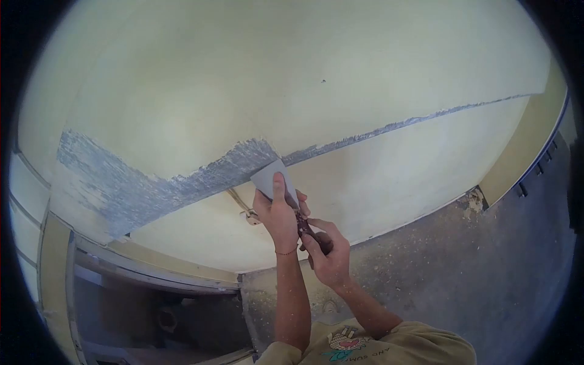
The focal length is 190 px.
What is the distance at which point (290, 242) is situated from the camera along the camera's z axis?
282mm

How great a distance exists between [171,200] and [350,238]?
42.51 inches

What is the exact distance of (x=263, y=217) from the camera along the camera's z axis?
0.294 m

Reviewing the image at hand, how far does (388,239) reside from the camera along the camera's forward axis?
131.4 centimetres

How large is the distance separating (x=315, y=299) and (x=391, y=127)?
4.625ft

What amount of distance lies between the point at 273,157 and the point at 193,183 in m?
0.161

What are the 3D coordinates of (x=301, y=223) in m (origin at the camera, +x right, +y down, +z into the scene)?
(0.008, 0.064, 0.313)

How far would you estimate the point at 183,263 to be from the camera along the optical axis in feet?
2.992

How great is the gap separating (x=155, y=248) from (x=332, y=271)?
904 mm

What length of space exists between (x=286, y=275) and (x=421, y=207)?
1148 millimetres

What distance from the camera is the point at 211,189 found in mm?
338

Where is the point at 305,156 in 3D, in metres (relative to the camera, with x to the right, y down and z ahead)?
(0.015, -0.050, 0.317)

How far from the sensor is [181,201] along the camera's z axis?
348mm

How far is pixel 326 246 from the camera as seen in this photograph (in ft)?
1.052

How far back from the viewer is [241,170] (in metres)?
0.313

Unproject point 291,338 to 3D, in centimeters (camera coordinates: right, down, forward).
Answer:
(-1.1, 30.8, 28.3)

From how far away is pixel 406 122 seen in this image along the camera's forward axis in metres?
0.285
